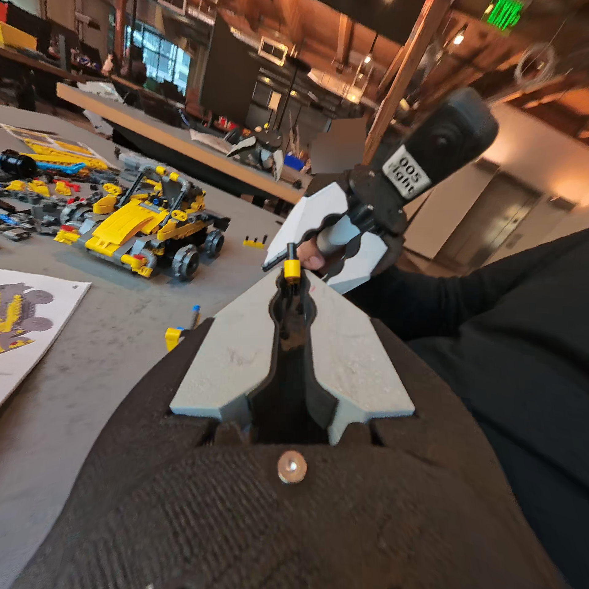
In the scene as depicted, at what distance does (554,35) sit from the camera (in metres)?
2.764

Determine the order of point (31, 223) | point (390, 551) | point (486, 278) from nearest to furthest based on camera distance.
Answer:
point (390, 551), point (31, 223), point (486, 278)

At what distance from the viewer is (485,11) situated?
2.743m

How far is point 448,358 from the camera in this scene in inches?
8.28

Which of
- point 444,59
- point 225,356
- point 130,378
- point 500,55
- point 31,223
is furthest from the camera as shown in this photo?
point 444,59

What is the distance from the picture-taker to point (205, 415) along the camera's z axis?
0.063 meters

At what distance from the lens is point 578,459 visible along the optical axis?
0.417 feet

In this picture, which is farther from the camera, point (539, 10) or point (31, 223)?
point (539, 10)

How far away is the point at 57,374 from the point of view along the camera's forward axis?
14.5 cm

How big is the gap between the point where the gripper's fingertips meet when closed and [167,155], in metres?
0.784

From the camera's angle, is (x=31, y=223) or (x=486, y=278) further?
(x=486, y=278)

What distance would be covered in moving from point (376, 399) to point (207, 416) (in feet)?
0.147

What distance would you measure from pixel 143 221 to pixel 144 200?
0.053 m

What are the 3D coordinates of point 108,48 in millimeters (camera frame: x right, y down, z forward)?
(-3722, -4927, 4952)

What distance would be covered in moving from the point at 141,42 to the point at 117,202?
7.316 m

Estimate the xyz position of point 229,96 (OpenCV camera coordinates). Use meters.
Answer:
(-0.336, -1.030, 1.286)

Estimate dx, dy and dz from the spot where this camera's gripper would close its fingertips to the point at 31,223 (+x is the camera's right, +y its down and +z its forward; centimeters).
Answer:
(-26.4, -5.7, 9.7)

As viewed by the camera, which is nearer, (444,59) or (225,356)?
(225,356)

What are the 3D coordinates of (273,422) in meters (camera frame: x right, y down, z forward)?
(-0.015, 0.093, 0.179)

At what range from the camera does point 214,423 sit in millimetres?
62

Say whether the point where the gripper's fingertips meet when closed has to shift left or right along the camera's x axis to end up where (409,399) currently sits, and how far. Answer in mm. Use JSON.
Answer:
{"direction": "right", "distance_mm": 31}

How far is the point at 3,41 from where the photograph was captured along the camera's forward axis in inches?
58.59

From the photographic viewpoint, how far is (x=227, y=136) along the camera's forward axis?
0.866 metres

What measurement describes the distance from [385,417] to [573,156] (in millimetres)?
7392

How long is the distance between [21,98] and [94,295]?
2563 millimetres

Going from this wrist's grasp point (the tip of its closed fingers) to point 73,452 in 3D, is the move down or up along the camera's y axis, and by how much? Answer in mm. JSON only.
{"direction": "down", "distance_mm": 91}

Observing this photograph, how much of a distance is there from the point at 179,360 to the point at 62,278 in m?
0.208
